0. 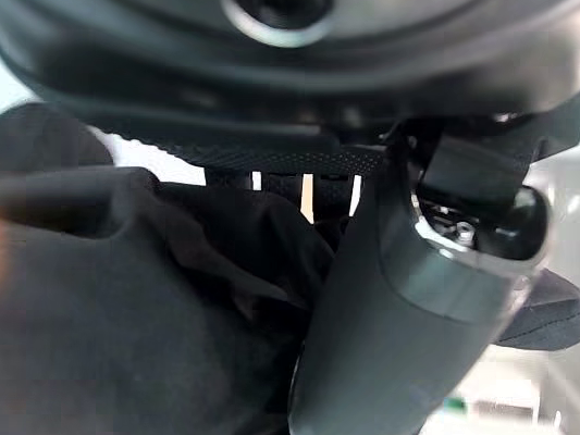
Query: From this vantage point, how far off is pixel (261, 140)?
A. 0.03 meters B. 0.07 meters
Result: B
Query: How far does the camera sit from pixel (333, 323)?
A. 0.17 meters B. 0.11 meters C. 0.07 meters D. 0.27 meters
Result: C
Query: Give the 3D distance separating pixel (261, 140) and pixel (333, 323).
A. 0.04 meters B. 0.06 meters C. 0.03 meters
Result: A
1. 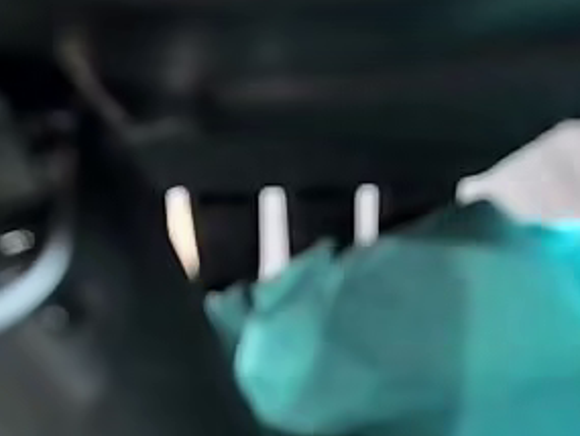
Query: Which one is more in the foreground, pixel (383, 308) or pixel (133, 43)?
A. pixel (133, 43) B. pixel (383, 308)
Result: A
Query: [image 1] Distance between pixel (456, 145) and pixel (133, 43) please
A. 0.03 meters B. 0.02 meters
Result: A
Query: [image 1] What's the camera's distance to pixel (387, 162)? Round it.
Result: 0.07 meters
